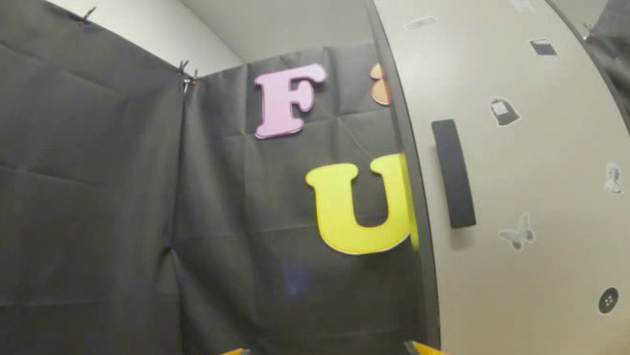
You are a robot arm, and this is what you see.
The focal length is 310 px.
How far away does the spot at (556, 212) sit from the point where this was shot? 0.307 metres
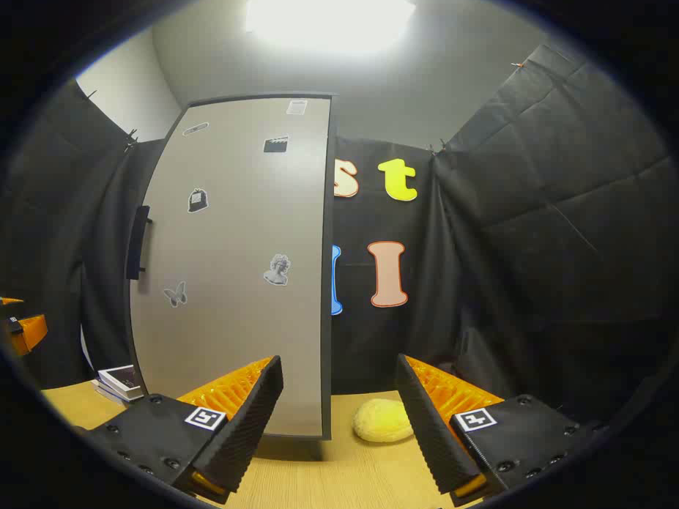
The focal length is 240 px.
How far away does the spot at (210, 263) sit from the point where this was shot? 0.334 metres
